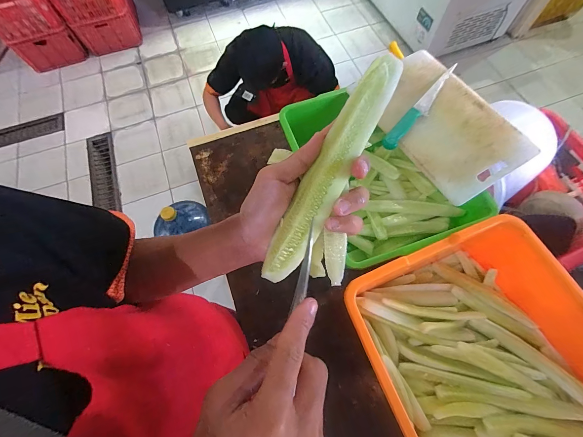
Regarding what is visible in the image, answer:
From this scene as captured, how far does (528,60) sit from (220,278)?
95.84 inches

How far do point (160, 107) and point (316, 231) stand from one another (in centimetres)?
214.0

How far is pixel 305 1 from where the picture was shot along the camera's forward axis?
7.304 feet

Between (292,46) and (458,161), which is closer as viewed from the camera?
(458,161)

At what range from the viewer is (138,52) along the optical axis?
2127 millimetres

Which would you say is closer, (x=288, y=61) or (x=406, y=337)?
(x=406, y=337)

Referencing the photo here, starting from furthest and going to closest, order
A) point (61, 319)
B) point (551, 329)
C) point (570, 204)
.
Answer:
point (570, 204) → point (551, 329) → point (61, 319)

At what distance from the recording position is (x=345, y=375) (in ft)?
1.75

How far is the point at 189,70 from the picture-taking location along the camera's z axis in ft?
6.73

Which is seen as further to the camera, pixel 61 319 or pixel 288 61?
pixel 288 61

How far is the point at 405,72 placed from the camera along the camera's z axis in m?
0.65

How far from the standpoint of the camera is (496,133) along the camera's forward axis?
1.829ft

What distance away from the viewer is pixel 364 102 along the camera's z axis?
22.2cm

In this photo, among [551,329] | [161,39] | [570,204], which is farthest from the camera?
[161,39]

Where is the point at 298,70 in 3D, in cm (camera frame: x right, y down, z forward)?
(3.5, -73.2, 135.6)

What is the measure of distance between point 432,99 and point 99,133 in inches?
81.34

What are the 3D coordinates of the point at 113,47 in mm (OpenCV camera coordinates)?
(-1358, -1304, 2092)

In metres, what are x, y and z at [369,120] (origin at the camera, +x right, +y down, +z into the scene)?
(0.064, -0.080, 0.224)

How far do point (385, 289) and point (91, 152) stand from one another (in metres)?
2.12

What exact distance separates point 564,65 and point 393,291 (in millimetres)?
2416

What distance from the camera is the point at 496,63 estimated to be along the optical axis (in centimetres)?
187.0

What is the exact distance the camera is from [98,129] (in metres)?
1.86

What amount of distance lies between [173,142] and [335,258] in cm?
185.5
